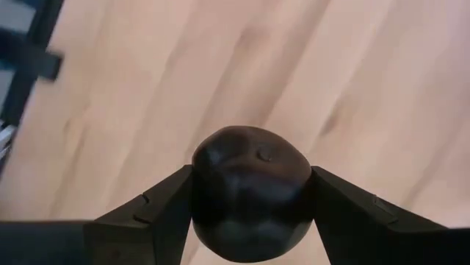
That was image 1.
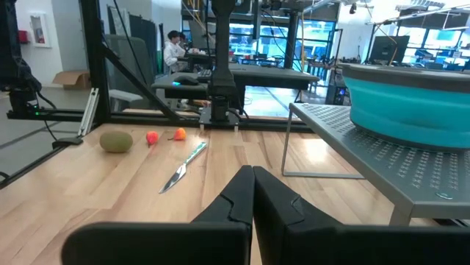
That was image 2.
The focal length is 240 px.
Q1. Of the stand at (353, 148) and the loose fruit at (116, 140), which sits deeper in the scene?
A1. loose fruit

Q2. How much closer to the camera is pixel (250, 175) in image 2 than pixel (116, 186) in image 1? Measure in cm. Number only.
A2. 11.4

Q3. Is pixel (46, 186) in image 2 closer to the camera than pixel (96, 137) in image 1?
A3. No.

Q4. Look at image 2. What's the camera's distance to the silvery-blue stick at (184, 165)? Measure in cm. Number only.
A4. 51.1

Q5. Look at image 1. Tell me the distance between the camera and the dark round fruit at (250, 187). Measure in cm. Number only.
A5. 8.7

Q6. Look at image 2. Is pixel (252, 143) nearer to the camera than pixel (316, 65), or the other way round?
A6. pixel (252, 143)

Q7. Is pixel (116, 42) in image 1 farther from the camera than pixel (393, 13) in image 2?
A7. No.

